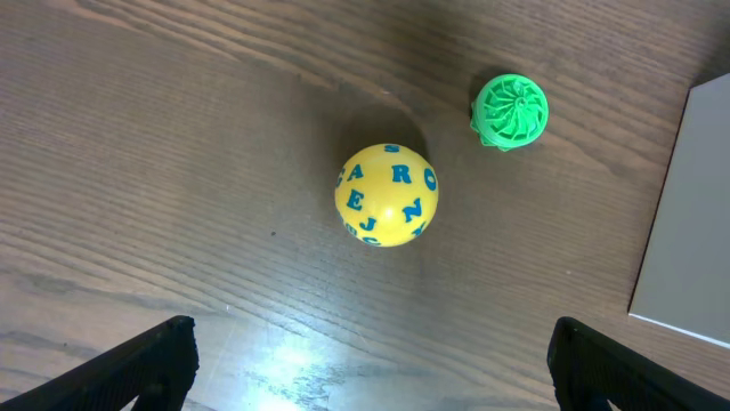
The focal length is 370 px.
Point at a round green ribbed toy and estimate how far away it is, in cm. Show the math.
Location: (510, 110)
Edge pixels: (478, 132), (542, 91)
Size in pixels = sqrt((542 - 478)^2 + (132 - 91)^2) = 76 px
Actual size: about 5.5 cm
Distance from the camera = focal length * actual size / size in pixels = 370 * 5.5 / 76 = 26.8 cm
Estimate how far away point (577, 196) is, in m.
0.283
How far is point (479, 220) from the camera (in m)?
0.278
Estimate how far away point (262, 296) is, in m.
0.268
